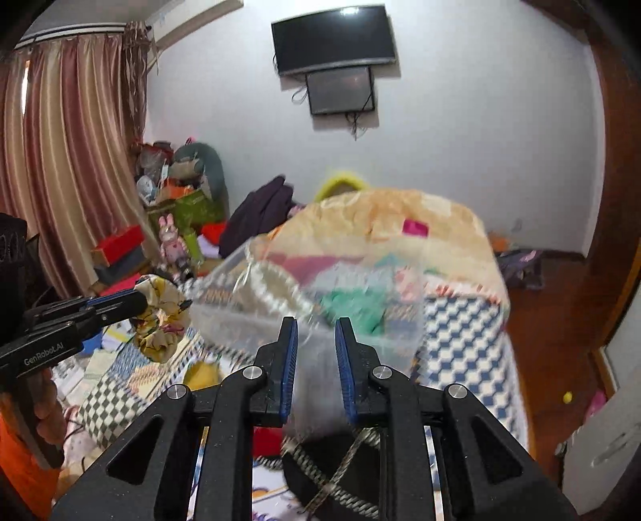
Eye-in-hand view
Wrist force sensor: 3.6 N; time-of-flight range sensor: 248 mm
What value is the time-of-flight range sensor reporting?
248 mm
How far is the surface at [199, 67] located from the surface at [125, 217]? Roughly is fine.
129 cm
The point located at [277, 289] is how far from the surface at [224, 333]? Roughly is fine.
8 cm
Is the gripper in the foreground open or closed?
The gripper is open.
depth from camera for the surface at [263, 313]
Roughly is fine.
25 cm
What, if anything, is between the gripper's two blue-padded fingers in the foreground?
Nothing appears to be held between them.
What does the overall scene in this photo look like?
It is a cluttered bedroom with a bed covered in patterned fabric and piled with assorted items, including a clear plastic container. Striped curtains hang on the left, and a dark screen is mounted high on the pale wall with another dark panel below it. Black gripper fingers with blue pads reach in from the bottom of the view.
